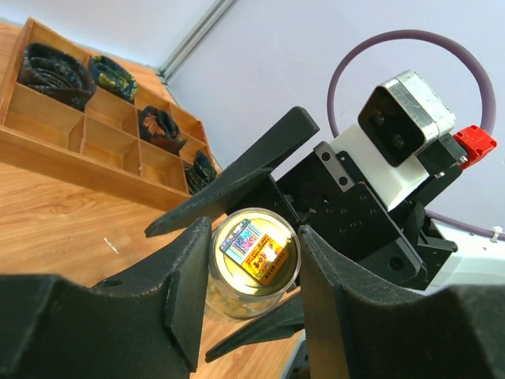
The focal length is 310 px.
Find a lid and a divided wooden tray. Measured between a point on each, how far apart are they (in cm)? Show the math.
Lid: pixel (255, 244), depth ~ 13.1 cm
Divided wooden tray: pixel (91, 149), depth ~ 46.2 cm
Offset across the image ~ 26.3 cm
Depth offset = 46.2 - 13.1 = 33.1 cm
Distance = sqrt(offset across the image**2 + depth offset**2) = sqrt(26.3**2 + 33.1**2) = 42.3 cm
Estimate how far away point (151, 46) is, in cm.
77.6
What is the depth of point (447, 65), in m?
0.618
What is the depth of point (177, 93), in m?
0.884
